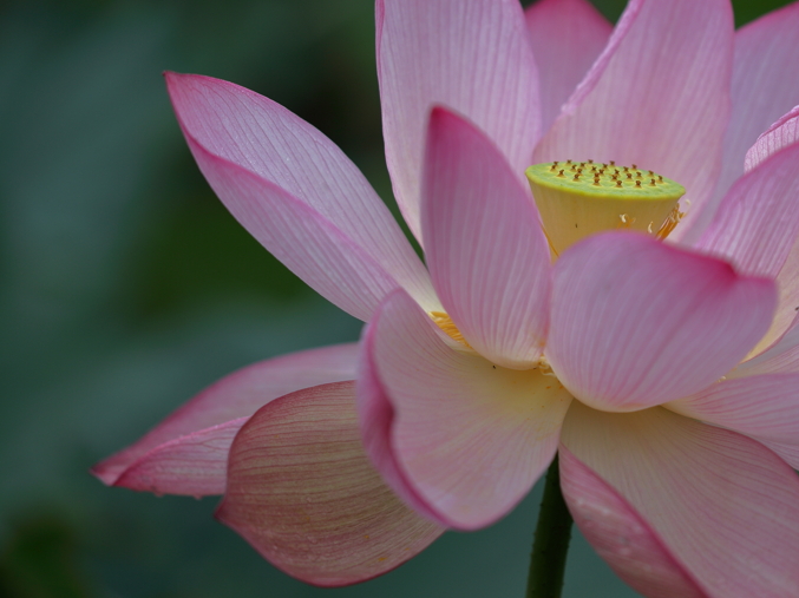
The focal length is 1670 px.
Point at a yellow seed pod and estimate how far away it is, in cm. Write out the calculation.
Pixel: (602, 201)
Opposite edges: (534, 197), (679, 207)
Apparent size = √((679 - 534)² + (207 - 197)²) = 145 px
True size ≈ 3.2 cm
Depth = focal length × true size / apparent size = 1670 × 3.2 / 145 = 36.9 cm
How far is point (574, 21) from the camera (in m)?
0.423
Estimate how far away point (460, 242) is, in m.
0.307
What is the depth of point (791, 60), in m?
0.399
